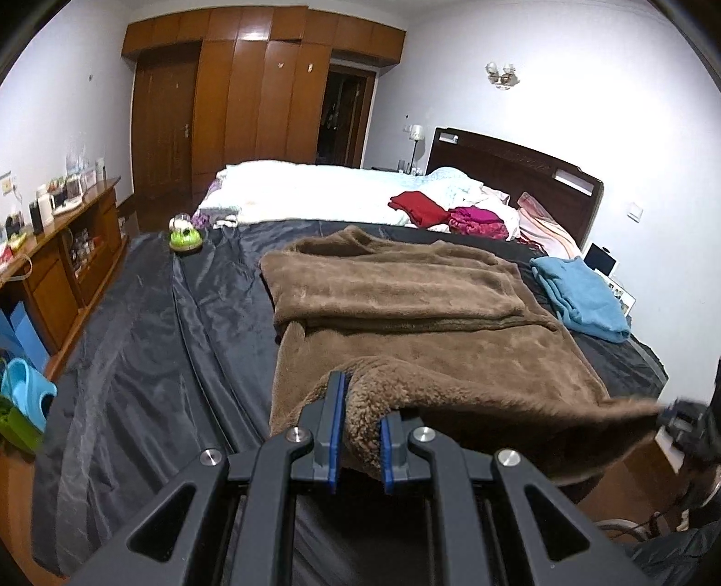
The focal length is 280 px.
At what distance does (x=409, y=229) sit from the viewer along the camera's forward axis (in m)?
0.74

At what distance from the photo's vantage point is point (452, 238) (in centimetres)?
75.2

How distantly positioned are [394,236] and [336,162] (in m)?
4.15

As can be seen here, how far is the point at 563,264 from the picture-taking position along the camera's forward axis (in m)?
0.61

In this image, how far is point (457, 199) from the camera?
1.72 metres

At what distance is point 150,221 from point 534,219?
138.29 inches

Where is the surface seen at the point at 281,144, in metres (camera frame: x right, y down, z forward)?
(-0.923, -1.783, 2.945)

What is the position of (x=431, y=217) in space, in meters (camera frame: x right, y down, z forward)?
(0.361, -0.386, 1.375)

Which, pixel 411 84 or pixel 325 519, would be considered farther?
pixel 411 84

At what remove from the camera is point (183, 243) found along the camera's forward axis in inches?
18.23

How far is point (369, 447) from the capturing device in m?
0.08

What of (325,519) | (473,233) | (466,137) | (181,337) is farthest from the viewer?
(466,137)

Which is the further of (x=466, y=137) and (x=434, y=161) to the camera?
(x=434, y=161)

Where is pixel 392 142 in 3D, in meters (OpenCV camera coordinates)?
(0.408, -1.913, 3.221)

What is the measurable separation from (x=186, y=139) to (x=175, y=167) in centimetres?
40.5

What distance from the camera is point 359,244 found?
0.53 m

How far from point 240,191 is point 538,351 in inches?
49.70

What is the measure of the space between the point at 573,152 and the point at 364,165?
312.8 centimetres

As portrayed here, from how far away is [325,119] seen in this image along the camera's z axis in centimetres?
407.6

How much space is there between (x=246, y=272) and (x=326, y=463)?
1.432 ft

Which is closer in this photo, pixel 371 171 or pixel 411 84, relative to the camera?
pixel 371 171

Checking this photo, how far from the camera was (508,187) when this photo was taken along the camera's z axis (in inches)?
71.58

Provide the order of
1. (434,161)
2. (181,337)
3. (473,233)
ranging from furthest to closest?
(434,161) > (473,233) > (181,337)
